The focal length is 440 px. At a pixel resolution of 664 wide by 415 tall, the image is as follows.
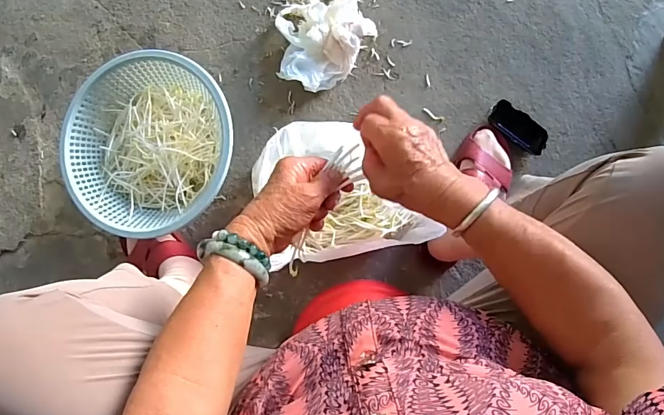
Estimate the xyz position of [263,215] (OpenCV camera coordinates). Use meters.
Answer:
(-0.062, 0.007, 0.398)

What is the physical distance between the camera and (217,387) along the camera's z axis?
0.33 m

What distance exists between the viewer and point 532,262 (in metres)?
0.34

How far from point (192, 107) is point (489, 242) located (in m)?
0.52

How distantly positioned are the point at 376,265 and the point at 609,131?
1.819 feet

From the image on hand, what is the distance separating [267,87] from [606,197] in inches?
21.35

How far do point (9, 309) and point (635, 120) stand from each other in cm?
107.0

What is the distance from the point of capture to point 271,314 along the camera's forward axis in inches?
28.46

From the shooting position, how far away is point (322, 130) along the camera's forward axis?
625 mm

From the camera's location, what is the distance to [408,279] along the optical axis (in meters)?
0.71

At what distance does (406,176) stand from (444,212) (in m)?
0.05

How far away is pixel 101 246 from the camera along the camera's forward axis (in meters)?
0.73

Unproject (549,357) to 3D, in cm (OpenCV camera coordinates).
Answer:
(20.4, 13.1, 34.9)

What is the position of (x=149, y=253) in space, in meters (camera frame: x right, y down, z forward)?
(-0.294, 0.071, 0.662)

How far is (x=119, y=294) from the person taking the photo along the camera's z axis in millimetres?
424

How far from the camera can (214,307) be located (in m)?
0.35

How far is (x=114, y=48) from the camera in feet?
2.34

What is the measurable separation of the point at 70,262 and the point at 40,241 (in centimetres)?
8.3
